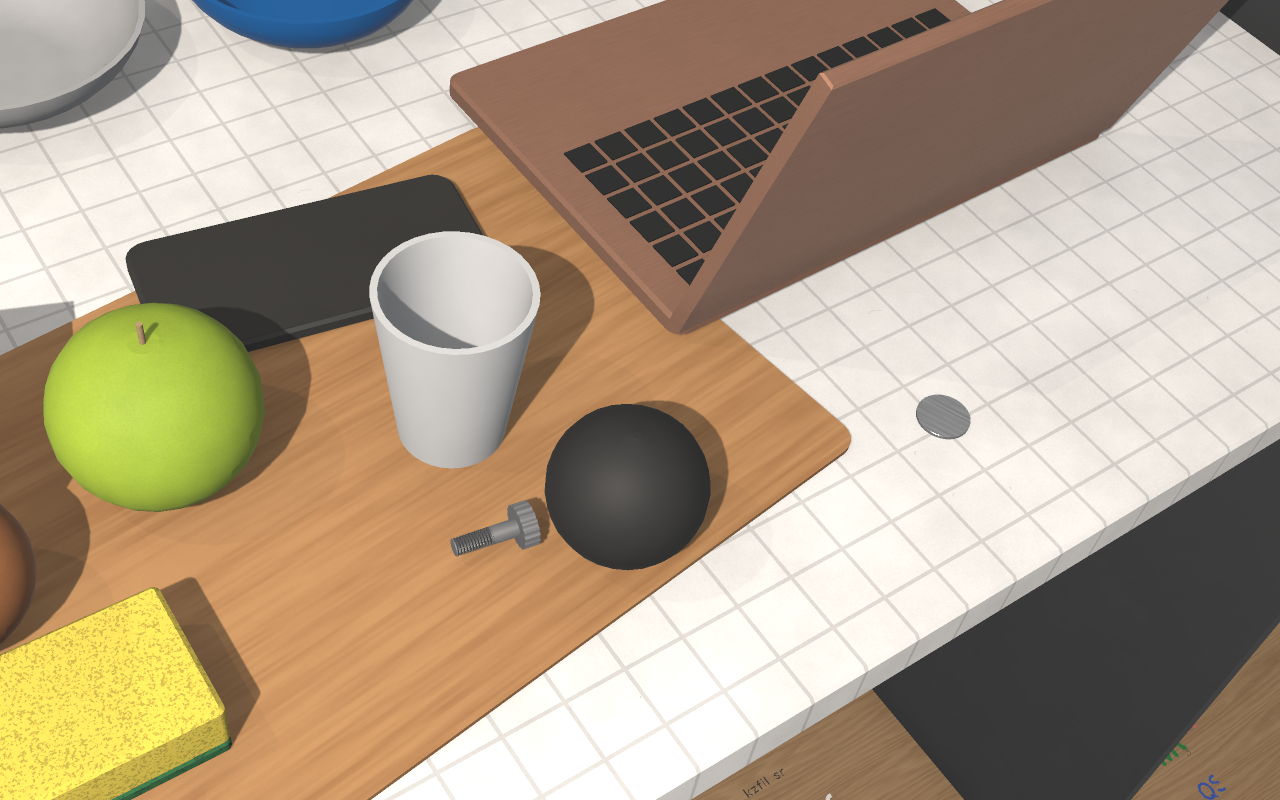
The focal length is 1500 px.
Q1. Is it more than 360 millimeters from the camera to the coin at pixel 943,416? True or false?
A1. true

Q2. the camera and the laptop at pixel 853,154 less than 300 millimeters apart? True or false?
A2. false

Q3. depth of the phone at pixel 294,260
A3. 698 millimeters

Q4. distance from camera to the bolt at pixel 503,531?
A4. 609 millimeters

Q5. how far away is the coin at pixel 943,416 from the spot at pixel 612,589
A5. 185 millimeters

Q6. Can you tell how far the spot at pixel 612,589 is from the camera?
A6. 613 millimeters

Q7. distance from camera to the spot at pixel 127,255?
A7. 689 millimeters

